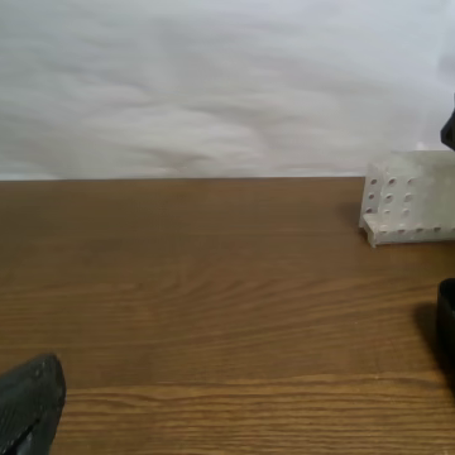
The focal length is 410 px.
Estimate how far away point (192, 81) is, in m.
0.561
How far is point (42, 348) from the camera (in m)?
0.329
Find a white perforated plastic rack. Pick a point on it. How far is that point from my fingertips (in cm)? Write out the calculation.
Where the fingertips would meet: pixel (262, 379), depth ≈ 9.7 cm
White perforated plastic rack: pixel (436, 200), depth ≈ 45.1 cm
Forward = object depth - fingertip depth = 45.1 - 9.7 = 35.4 cm
Right of the fingertips ≈ 19.3 cm
Down from the fingertips ≈ -6.7 cm
Total distance = √(forward² + right² + down²) = √(35.4² + 19.3² + (-6.7)²) = 40.9 cm
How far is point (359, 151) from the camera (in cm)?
62.8
